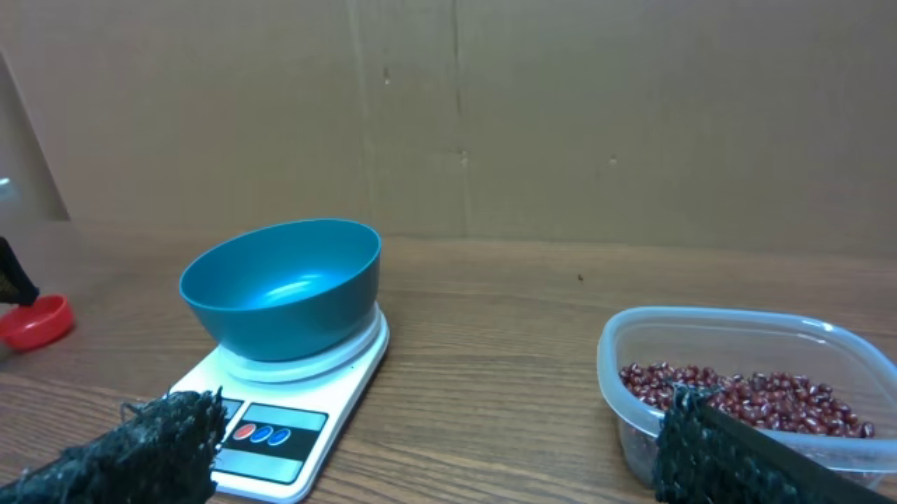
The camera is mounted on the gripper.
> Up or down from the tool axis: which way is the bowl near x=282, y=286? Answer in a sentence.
In the tool frame, the vertical direction toward the bowl near x=282, y=286 is down.
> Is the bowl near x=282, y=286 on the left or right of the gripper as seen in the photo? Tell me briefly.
Going by the photo, left.
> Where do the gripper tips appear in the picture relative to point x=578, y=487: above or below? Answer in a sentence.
In the picture, the gripper tips are above point x=578, y=487.
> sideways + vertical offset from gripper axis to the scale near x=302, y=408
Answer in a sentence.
In the gripper's own frame, pointing the fingers straight at the scale near x=302, y=408 calls for a shift of 10.7 cm to the left and 17.5 cm down.
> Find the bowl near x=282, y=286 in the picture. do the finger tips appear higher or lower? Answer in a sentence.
The finger tips are lower in the picture.
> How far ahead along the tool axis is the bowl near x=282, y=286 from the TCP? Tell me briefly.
Roughly 32.8 cm ahead of the tips.
